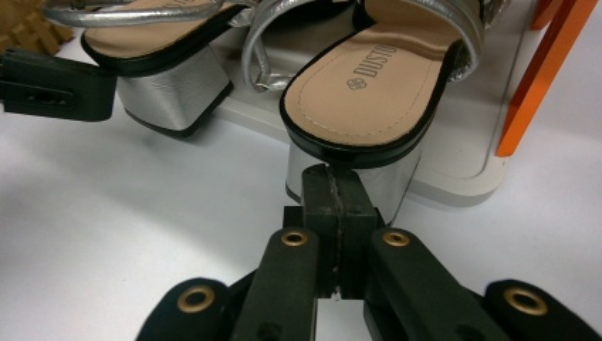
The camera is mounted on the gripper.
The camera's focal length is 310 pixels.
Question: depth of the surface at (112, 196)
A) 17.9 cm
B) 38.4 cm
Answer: A)

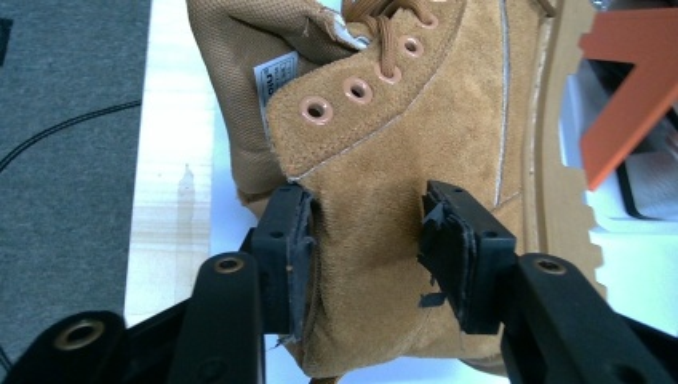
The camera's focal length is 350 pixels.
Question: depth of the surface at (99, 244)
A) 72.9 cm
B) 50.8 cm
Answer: A)

